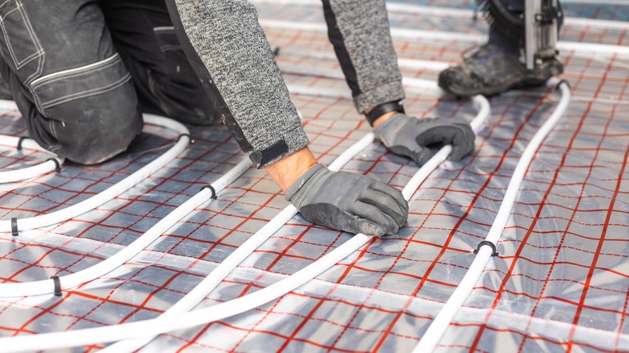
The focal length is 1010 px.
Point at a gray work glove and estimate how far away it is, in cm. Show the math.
Pixel: (348, 201)
Edges: (289, 188), (406, 216)
Span in the image = √((406 − 289)² + (216 − 188)²) = 120 px
Real span ≈ 19.2 cm
Distance from the camera = focal length × real span / span in the image = 1010 × 19.2 / 120 = 161.6 cm
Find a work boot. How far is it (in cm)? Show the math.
Pixel: (493, 72)
Edges: (439, 76), (563, 66)
Span in the image = √((563 − 439)² + (76 − 66)²) = 124 px
Real span ≈ 26.2 cm
Distance from the camera = focal length × real span / span in the image = 1010 × 26.2 / 124 = 213.4 cm
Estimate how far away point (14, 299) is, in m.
1.491
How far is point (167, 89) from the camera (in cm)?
198.7
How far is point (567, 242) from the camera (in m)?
1.573
